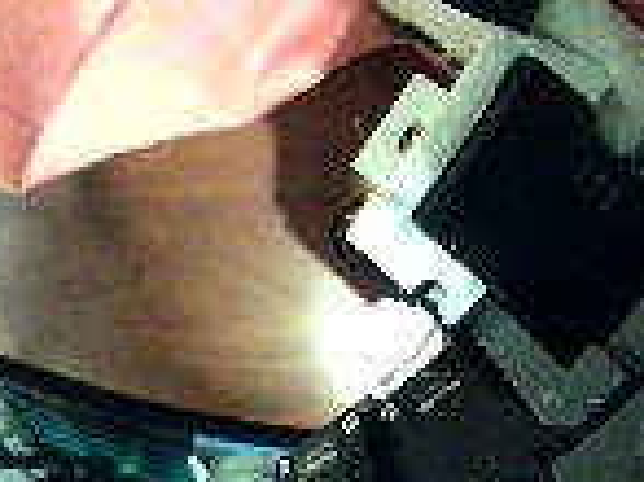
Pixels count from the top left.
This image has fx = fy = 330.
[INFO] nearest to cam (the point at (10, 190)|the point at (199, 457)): The point at (10, 190)
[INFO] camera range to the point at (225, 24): 9 centimeters
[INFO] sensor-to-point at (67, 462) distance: 35 centimeters
